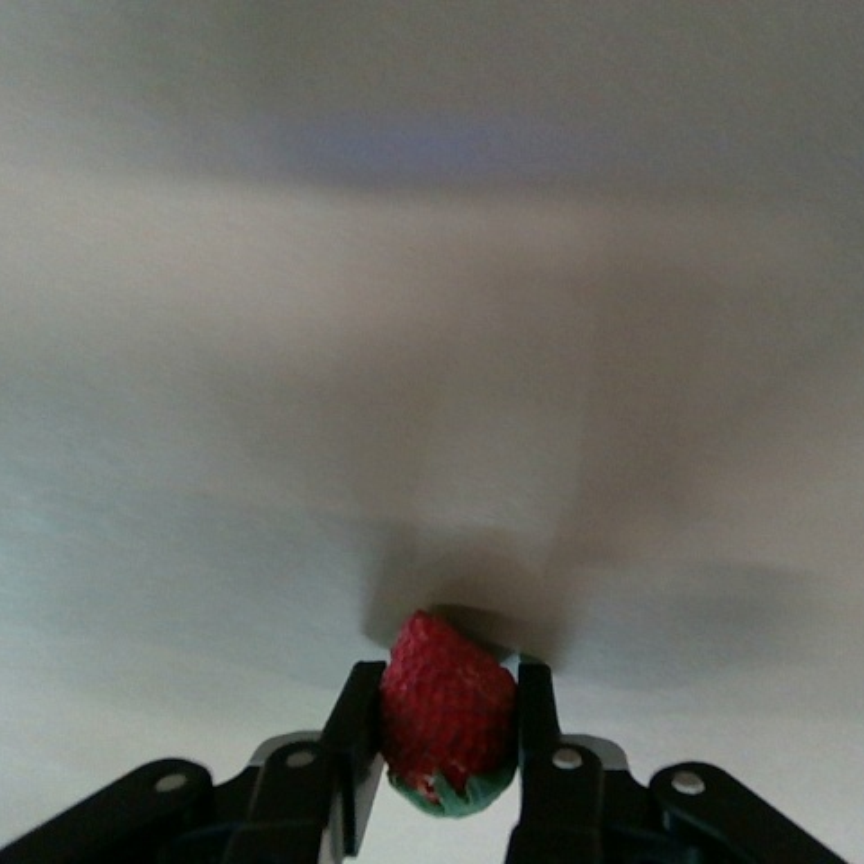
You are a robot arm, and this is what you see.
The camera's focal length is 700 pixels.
The physical width of the strawberry at (447,715) comes out to 27mm.
The distance from the camera to the strawberry at (447,715) is 133mm.
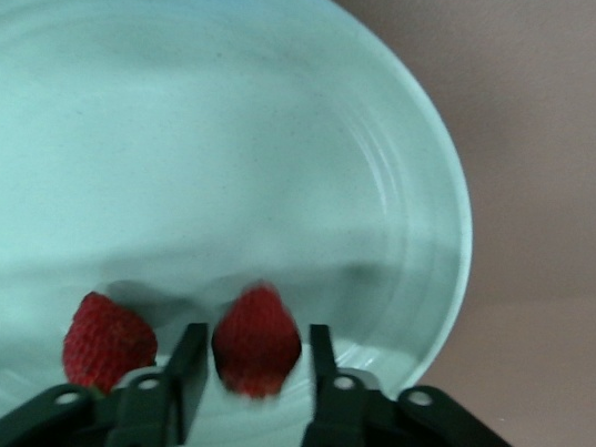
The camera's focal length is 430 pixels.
The physical width of the blurred strawberry at (254,345) comes out to 29mm.
The distance from the camera to the pale green plate at (204,115) is 129mm.
